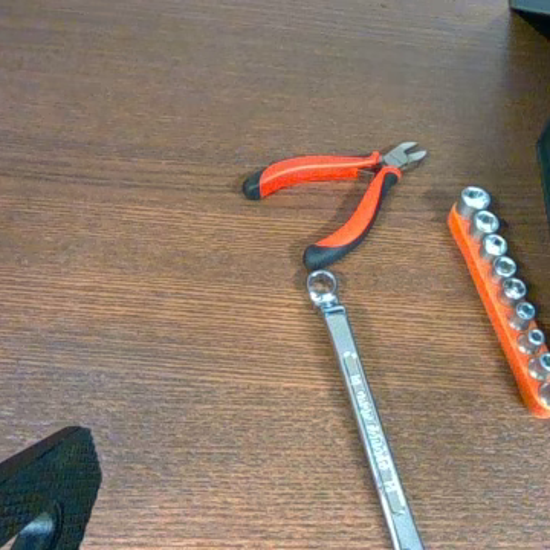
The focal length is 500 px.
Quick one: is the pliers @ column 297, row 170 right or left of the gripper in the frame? left
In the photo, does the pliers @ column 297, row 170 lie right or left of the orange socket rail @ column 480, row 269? left
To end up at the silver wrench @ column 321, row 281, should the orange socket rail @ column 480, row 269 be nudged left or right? left
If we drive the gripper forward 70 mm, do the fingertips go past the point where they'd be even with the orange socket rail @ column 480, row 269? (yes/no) no
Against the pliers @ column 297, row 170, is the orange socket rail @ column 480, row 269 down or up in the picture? down
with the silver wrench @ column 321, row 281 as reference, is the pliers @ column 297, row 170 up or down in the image up
